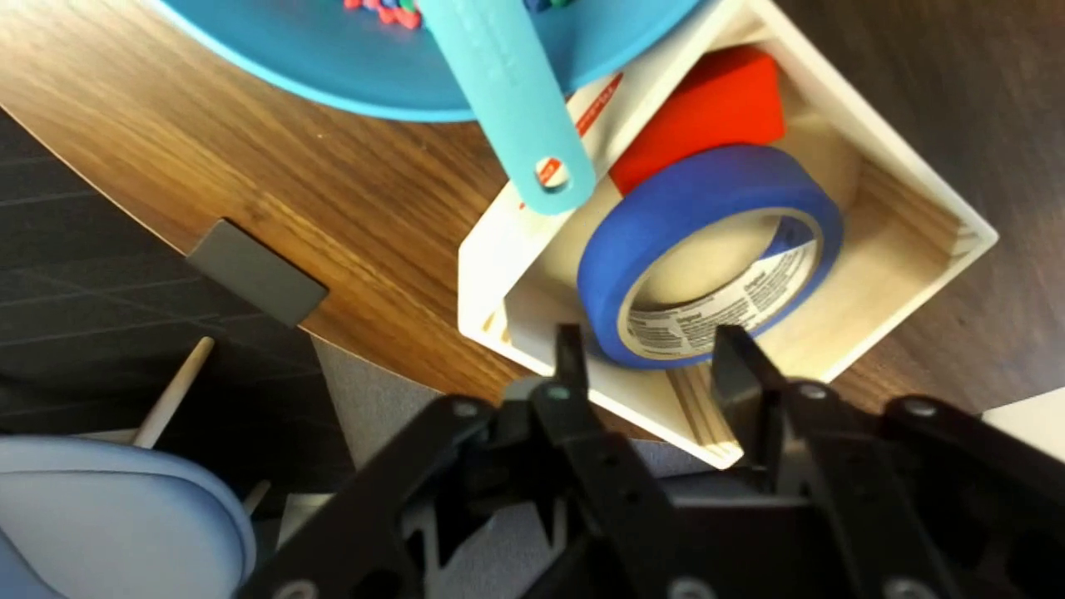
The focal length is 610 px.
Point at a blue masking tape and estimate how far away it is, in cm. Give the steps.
Position in the image: (737, 180)
Endpoints: (587, 313), (825, 194)
Size in the image = √((825 − 587)² + (313 − 194)²) = 266 px
True size ≈ 8.2 cm
Depth = focal length × true size ÷ size in the image = 610 × 8.2 ÷ 266 = 18.8 cm
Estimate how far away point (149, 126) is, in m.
0.220
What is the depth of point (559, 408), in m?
0.121
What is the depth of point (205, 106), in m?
0.218
